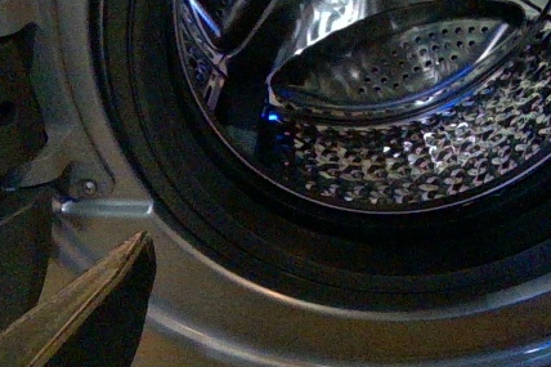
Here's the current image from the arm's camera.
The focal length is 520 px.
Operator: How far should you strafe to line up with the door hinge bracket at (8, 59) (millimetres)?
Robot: left 147 millimeters
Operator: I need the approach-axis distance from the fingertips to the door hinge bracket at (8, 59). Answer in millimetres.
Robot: 143 millimeters
